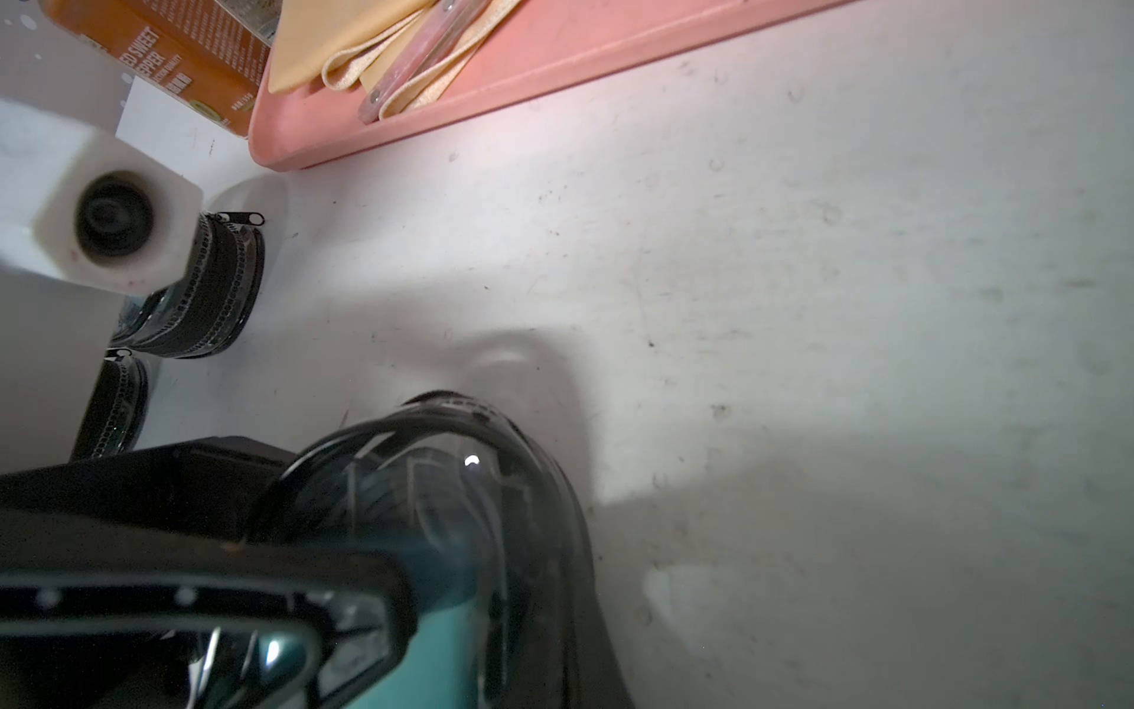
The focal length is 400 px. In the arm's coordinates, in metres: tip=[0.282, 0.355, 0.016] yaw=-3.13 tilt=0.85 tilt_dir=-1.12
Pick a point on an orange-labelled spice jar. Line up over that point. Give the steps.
Orange-labelled spice jar: pixel (166, 56)
Where the gripper would land: (580, 569)
Gap right in the picture ≈ -0.198 m
Gap up in the picture ≈ 0.206 m
Picture right, in the arm's axes = (cos(yaw), sin(yaw)) = (cos(-3.13), sin(-3.13)) = (-1.000, -0.012)
Picture up, in the arm's axes = (-sin(yaw), cos(yaw)) = (0.012, -1.000)
Move = gap right × picture right + gap up × picture up = -0.198 × (-1.000, -0.012) + 0.206 × (0.012, -1.000) = (0.200, -0.204) m
New position = tip + move = (0.282, 0.355) + (0.200, -0.204) = (0.482, 0.151) m
Distance to move = √(0.200² + (-0.204)²) = 0.286 m
Lined up before moving (within 0.02 m)? 0.286 ≥ 0.02, so no
